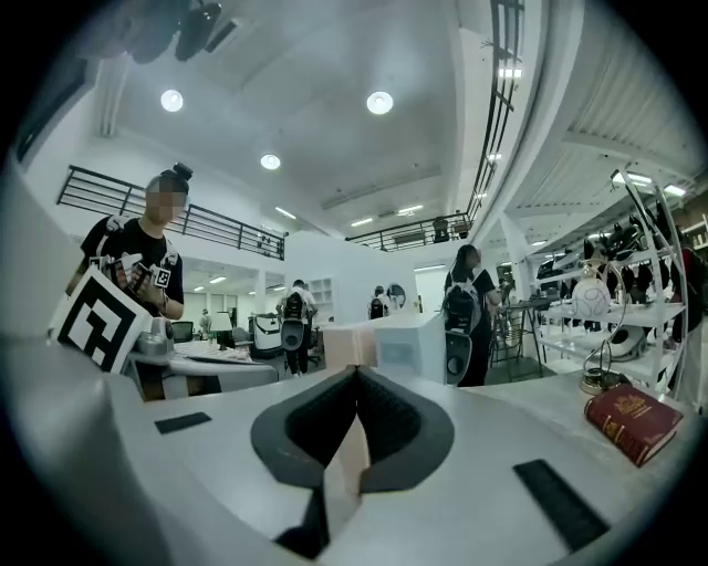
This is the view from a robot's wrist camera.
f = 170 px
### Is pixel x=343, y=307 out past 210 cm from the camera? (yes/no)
yes

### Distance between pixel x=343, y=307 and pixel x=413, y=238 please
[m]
3.29 m

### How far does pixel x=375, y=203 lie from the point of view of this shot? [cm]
729 cm

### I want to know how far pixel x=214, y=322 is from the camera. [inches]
50 in

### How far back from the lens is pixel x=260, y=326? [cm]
353 cm

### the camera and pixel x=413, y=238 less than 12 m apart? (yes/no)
yes

